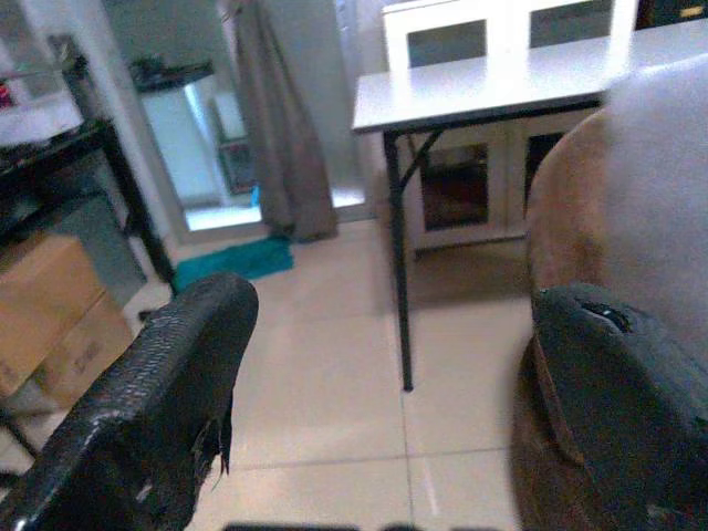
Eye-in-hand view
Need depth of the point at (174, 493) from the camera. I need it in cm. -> Estimated at 6.5 cm.
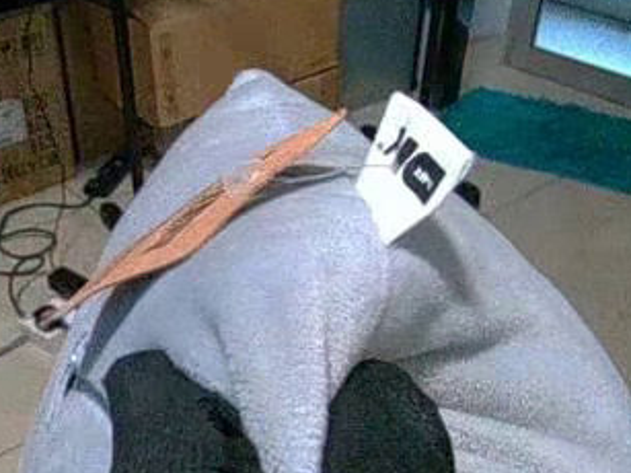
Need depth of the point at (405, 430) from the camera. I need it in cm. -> Estimated at 7.2 cm.
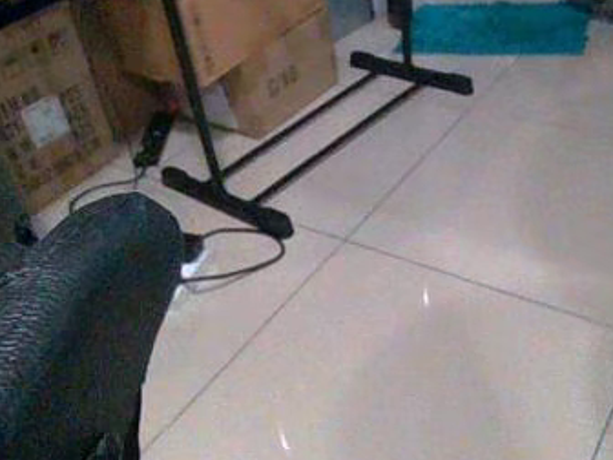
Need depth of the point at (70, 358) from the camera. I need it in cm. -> Estimated at 7.1 cm.
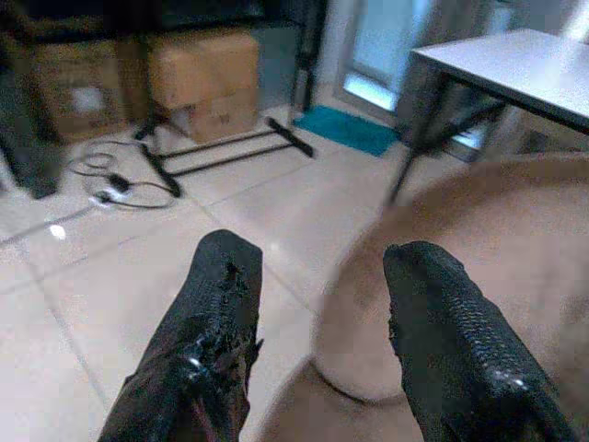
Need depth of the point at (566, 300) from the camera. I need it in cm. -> Estimated at 45.9 cm.
